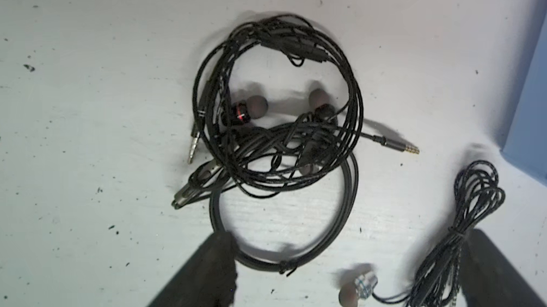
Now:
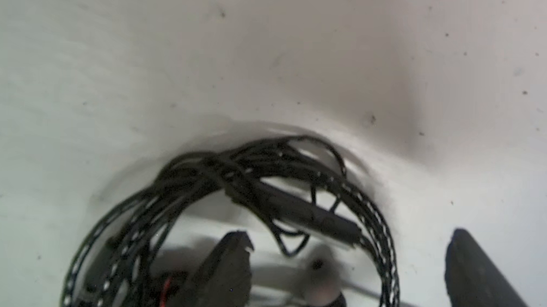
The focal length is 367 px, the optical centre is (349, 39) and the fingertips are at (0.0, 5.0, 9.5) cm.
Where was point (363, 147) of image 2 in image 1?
[321, 20]
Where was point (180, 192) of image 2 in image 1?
[240, 39]
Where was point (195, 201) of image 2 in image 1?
[244, 51]
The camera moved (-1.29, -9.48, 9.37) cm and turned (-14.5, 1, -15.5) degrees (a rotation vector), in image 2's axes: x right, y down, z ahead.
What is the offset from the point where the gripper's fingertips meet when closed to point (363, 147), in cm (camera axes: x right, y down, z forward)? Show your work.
Match in image 1: (321, 20)
Lens distortion: small
Without the rotation = (321, 20) rotated by (14.5, -1, 15.5) degrees = (332, -84)
Disparity in y = -84 - 147 = -231 px
Pixels from centre = -84 - 39 = -123 px
Depth = (focal length * move down - pixels from centre * move ahead) / disparity = (367 * (-9.48) - (-123) * 9.37) / (-231) = (-3479.16 - (-1152.51)) / (-231) = -2326.65 / (-231) = 10.1 cm
Right of the camera: about 0.4 cm
Down from the camera: about 2.8 cm
From the fingertips = (right, down, depth) - fingertips = (0.4, 2.8, 10.1) - (0.0, 5.0, 9.5) = (0.4, -2.2, 0.6) cm
Between the fingers? no
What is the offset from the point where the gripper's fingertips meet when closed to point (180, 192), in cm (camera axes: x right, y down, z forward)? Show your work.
Match in image 1: (240, 39)
Lens distortion: small
Without the rotation = (240, 39) rotated by (14.5, -1, 15.5) degrees = (245, -87)
Disparity in y = -87 - 192 = -279 px
Pixels from centre = -87 - 39 = -126 px
Depth = (focal length * move down - pixels from centre * move ahead) / disparity = (367 * (-9.48) - (-126) * 9.37) / (-279) = (-3479.16 - (-1180.62)) / (-279) = -2298.54 / (-279) = 8.2 cm
Right of the camera: about -3.8 cm
Down from the camera: about 3.2 cm
From the fingertips = (right, down, depth) - fingertips = (-3.8, 3.2, 8.2) - (0.0, 5.0, 9.5) = (-3.8, -1.8, -1.3) cm
Between the fingers? no
